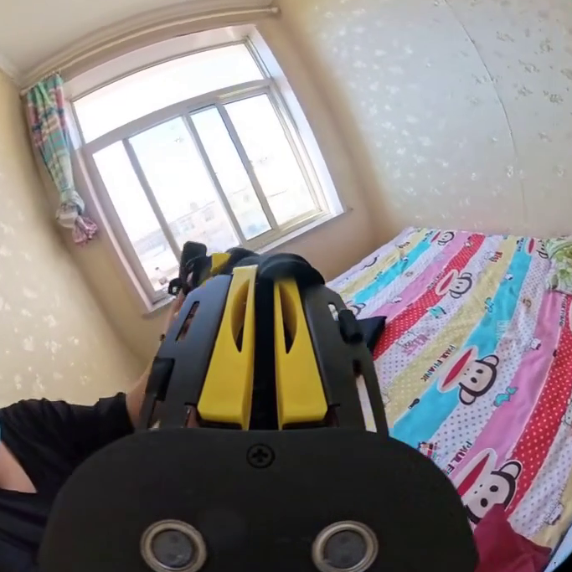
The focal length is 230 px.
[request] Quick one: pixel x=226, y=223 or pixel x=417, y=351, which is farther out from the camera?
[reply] Pixel x=226, y=223
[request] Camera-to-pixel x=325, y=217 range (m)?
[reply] 2.0m
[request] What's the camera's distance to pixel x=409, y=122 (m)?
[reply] 1.3m
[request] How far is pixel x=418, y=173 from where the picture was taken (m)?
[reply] 1.5m
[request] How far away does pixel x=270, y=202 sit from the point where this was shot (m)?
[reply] 2.0m
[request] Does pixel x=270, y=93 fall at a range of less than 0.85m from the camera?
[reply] No
